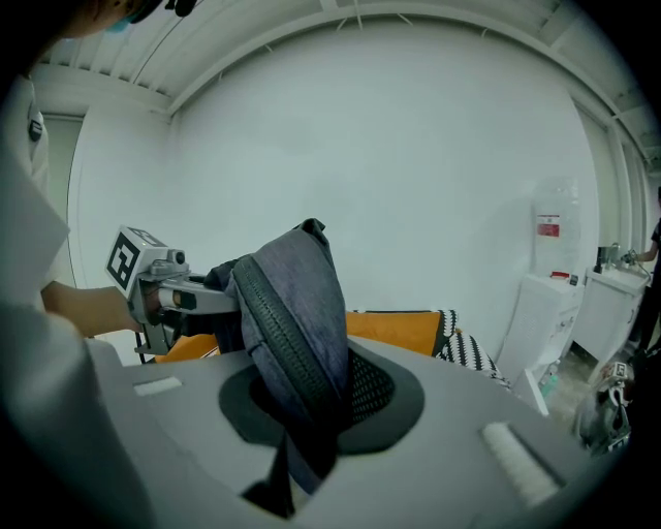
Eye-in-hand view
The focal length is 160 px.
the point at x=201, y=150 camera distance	100.6 cm
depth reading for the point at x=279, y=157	85.1 cm
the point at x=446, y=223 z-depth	68.6 cm
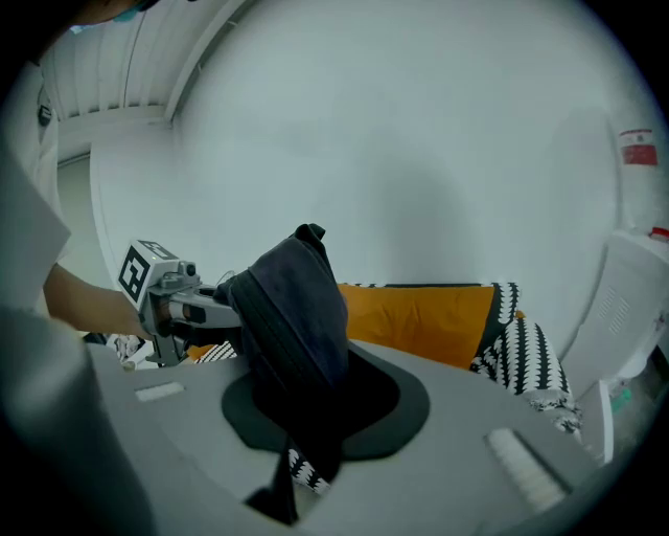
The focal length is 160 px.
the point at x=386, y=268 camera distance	61.6 cm
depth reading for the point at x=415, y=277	57.1 cm
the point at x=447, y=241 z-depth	47.4 cm
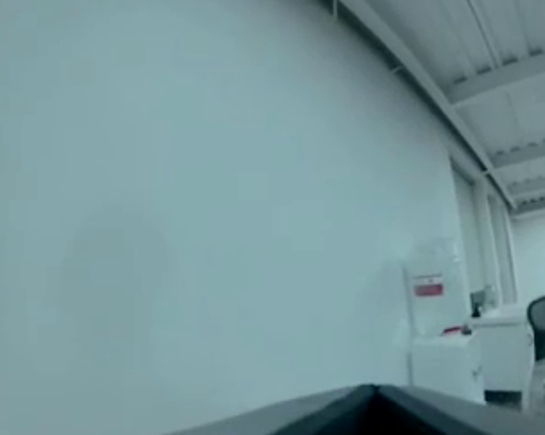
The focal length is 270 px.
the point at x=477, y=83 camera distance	200.3 cm
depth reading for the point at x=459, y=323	105.5 cm
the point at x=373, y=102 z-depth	169.3 cm
